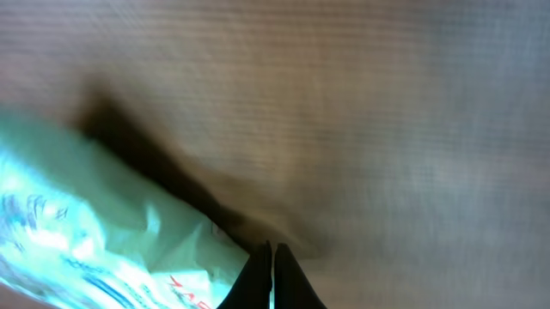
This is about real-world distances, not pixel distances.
Point (382, 161) and point (436, 33): distance? A rough figure will do.
Answer: 4 cm
I'd like the distance from the camera to point (130, 67). A rough figure will do.
Answer: 8 cm
What distance is point (436, 33) from the camera at? A rough figure will do.
Answer: 7 cm
